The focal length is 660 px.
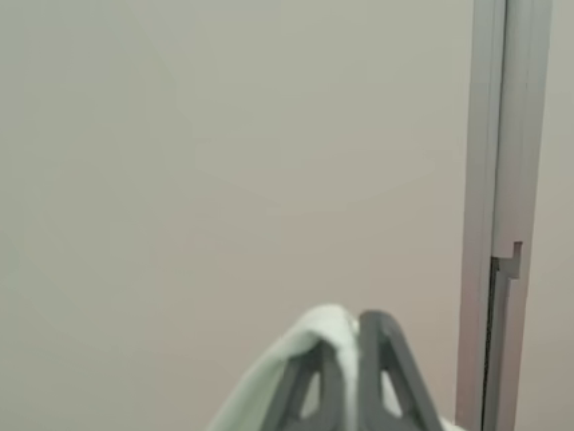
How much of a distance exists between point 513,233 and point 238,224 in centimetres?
24.5

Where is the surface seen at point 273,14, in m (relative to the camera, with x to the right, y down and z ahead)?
(-0.008, -0.151, 0.520)

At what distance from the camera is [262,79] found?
0.525m

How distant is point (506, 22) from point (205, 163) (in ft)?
0.904

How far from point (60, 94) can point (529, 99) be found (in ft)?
1.223

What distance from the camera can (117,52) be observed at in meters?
0.508

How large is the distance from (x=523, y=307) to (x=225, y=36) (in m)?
0.351

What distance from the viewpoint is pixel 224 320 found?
1.803ft

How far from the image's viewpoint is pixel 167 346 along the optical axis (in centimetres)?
54.5

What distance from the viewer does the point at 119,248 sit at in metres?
0.529

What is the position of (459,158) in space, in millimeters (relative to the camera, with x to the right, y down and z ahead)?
(148, -49, 559)

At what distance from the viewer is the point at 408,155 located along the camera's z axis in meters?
0.551

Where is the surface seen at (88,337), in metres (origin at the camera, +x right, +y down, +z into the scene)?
(-0.156, 0.098, 0.536)

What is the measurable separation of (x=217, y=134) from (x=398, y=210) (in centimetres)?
16.1

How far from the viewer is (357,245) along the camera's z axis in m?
0.557

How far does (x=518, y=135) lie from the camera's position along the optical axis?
1.848 ft

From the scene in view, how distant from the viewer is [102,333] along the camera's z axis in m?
0.537

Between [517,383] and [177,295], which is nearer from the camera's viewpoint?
[177,295]

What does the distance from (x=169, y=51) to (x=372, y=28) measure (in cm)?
15.7
